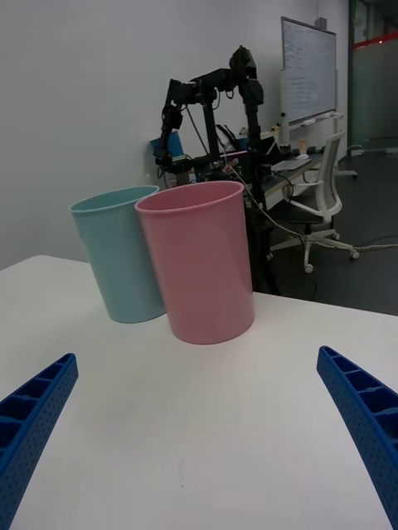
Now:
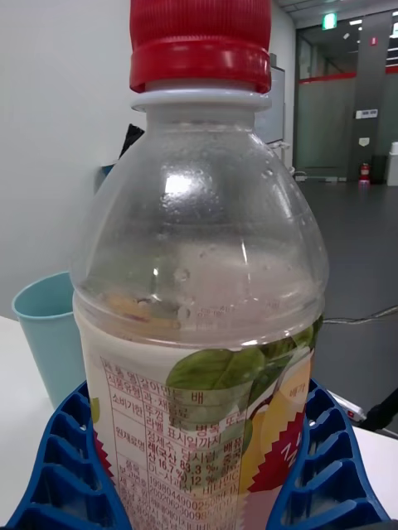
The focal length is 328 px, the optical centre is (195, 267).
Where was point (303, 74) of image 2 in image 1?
[357, 37]
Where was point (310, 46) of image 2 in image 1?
[366, 7]
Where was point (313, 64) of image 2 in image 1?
[370, 26]
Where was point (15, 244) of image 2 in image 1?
hidden
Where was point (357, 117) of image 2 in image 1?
out of view
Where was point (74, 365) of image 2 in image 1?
[122, 258]
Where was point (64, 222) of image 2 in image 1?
hidden
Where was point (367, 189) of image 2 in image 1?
out of view
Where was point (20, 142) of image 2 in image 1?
[75, 120]
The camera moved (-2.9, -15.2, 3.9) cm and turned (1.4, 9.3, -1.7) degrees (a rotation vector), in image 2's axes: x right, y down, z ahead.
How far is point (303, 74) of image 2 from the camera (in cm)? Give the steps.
In image 1: (357, 37)
Lens distortion: too large to triangulate
Depth ≈ 589.8 cm
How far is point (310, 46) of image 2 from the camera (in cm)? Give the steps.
In image 1: (366, 7)
Lens distortion: too large to triangulate
Depth ≈ 572.8 cm
